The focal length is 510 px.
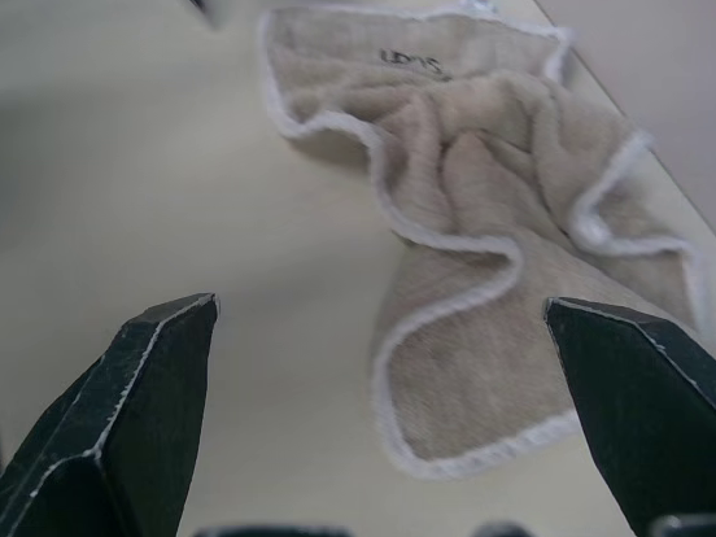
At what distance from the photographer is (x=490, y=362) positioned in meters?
0.25

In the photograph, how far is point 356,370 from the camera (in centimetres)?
23.8

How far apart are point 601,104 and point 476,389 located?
207 millimetres

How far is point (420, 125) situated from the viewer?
287 mm

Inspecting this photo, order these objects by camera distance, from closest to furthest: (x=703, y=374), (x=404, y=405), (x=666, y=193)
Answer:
(x=703, y=374) → (x=404, y=405) → (x=666, y=193)

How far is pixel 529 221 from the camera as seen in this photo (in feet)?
0.90

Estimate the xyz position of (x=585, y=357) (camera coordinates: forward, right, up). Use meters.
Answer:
(0.092, 0.040, -0.016)

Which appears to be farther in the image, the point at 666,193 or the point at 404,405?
the point at 666,193

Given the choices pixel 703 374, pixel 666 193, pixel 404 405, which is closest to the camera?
pixel 703 374

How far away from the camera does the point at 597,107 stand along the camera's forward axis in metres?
0.30

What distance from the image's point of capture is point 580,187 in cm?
28.9

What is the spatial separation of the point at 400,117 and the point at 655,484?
0.25m

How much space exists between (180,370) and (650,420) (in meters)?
0.07

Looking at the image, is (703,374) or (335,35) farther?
(335,35)

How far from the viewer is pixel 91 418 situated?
5.9cm

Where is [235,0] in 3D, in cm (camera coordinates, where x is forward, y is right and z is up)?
(31.3, -7.7, 16.9)

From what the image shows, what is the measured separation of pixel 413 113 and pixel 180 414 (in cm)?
24.6

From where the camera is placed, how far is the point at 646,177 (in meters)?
0.31

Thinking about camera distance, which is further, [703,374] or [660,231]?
[660,231]

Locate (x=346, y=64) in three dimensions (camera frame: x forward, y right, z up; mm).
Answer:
(302, -7, 122)

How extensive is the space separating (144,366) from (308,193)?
208mm

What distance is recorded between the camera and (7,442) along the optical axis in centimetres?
21.0

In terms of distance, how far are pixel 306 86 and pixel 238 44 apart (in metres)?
0.05
